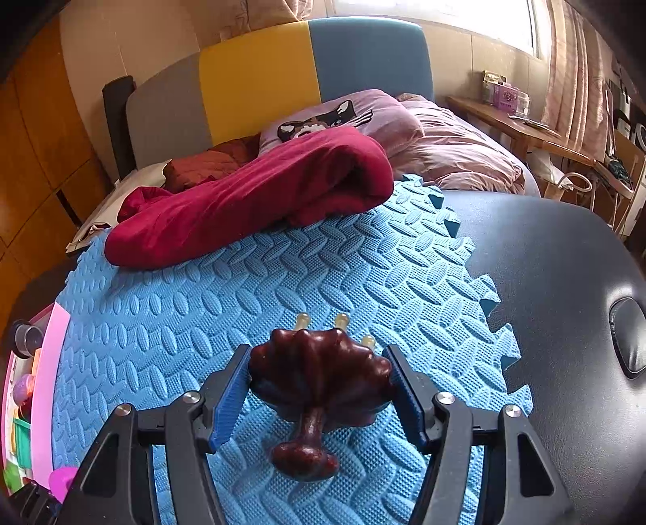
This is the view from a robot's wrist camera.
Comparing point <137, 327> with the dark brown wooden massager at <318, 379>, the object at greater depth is point <137, 327>.
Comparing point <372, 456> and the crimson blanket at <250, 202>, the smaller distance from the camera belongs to point <372, 456>.
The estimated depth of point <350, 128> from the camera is 21 cm.
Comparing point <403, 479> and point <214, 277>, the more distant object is point <214, 277>.
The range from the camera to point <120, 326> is 17 cm.
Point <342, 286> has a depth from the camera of 17 cm.
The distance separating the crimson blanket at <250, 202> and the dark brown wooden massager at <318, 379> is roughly 15 cm.
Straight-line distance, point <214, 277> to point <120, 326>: 11 cm.
